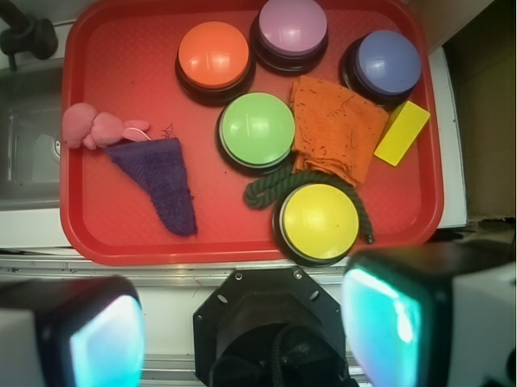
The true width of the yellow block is 0.037 meters.
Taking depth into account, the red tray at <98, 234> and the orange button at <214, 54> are 0.226 meters apart.
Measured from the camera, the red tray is 0.286 meters away.
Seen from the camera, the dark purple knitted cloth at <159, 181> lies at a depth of 0.277 meters.
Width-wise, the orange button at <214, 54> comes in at 0.073 meters.
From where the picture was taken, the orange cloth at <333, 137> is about 0.272 meters away.
